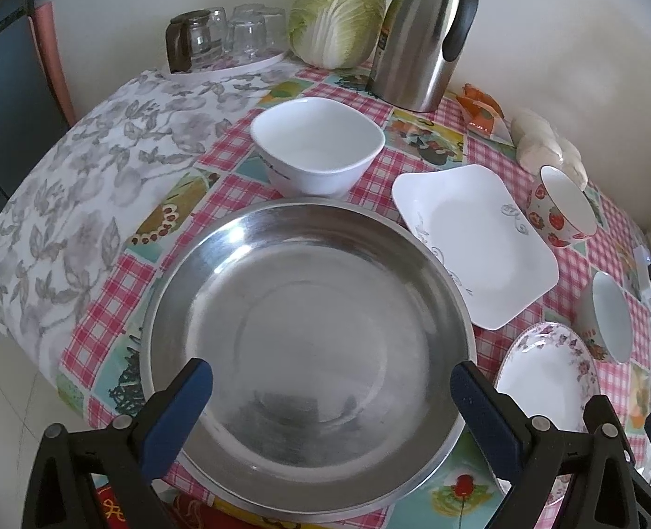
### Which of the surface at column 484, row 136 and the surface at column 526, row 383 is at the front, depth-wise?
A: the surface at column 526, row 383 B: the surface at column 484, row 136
A

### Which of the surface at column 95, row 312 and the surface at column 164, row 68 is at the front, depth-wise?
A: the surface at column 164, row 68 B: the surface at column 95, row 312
B

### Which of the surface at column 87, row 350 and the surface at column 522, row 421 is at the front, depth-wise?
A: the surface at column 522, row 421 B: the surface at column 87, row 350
A

